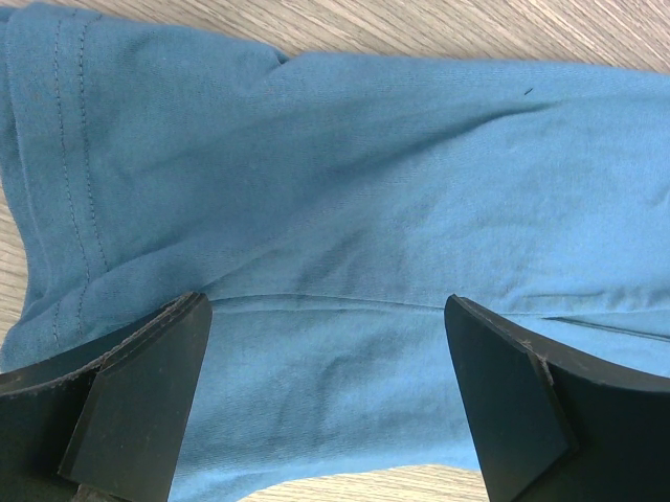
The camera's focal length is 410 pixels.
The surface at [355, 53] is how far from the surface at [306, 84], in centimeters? I get 2.3 centimeters.
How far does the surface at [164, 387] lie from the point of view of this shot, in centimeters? It's about 10.9 centimeters away.
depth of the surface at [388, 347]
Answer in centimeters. Roughly 19.6 centimeters from the viewpoint.
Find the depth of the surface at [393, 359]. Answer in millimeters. Around 198 millimeters.
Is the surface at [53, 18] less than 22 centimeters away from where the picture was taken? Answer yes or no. yes
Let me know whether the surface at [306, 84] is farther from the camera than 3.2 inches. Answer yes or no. yes
